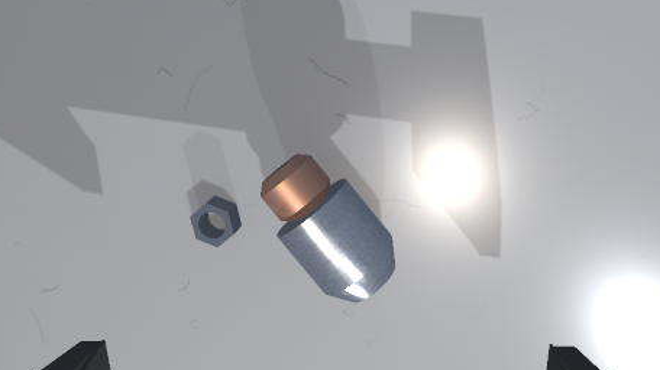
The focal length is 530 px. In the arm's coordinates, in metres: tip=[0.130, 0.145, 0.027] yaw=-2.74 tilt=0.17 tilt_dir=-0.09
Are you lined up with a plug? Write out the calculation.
Plug: at (329, 230)
Spot straight below the gripper: (352, 284)
Offset right in the image ≈ -0.002 m
Offset up in the image ≈ 0.029 m
Image right, in the arm's axes = (cos(yaw), sin(yaw)) = (cos(-2.74), sin(-2.74)) = (-0.920, -0.391)
Image up, in the arm's axes = (-sin(yaw), cos(yaw)) = (0.391, -0.920)
Move = offset right * image right + offset up * image up = -0.002 * (-0.920, -0.391) + 0.029 * (0.391, -0.920) = (0.013, -0.026) m
Goal = tip + move = (0.130, 0.145) + (0.013, -0.026) = (0.143, 0.119) m
Length of the move = sqrt(0.013^2 + (-0.026)^2) = 0.029 m
Lined up (within 0.02 m)? 0.029 >= 0.02, so no
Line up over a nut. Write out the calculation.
Nut: at (209, 229)
Spot straight below the gripper: (352, 284)
Offset right in the image ≈ -0.045 m
Offset up in the image ≈ 0.017 m
Image right, in the arm's axes = (cos(yaw), sin(yaw)) = (cos(-2.74), sin(-2.74)) = (-0.920, -0.391)
Image up, in the arm's axes = (-sin(yaw), cos(yaw)) = (0.391, -0.920)
Move = offset right * image right + offset up * image up = -0.045 * (-0.920, -0.391) + 0.017 * (0.391, -0.920) = (0.048, 0.002) m
Goal = tip + move = (0.130, 0.145) + (0.048, 0.002) = (0.178, 0.147) m
Length of the move = sqrt(0.048^2 + 0.002^2) = 0.048 m
Lined up before the move (within 0.02 m)? 0.048 >= 0.02, so no
